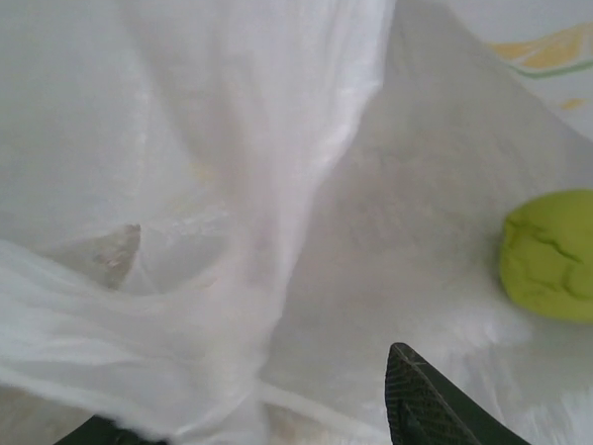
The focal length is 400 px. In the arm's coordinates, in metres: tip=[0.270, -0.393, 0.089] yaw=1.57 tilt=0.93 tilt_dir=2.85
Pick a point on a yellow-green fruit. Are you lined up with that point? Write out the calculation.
Yellow-green fruit: pixel (559, 253)
Going straight down, the gripper lands at: (220, 378)
Gap right in the image ≈ 0.155 m
Gap up in the image ≈ 0.056 m
Image right, in the arm's axes = (cos(yaw), sin(yaw)) = (cos(1.57), sin(1.57)) = (0.001, 1.000)
Image up, in the arm's axes = (-sin(yaw), cos(yaw)) = (-1.000, 0.001)
Move = gap right × image right + gap up × image up = 0.155 × (0.001, 1.000) + 0.056 × (-1.000, 0.001) = (-0.056, 0.155) m
New position = tip + move = (0.270, -0.393) + (-0.056, 0.155) = (0.214, -0.238) m
Distance to move = √((-0.056)² + 0.155²) = 0.165 m
Lined up (within 0.02 m)? 0.165 ≥ 0.02, so no
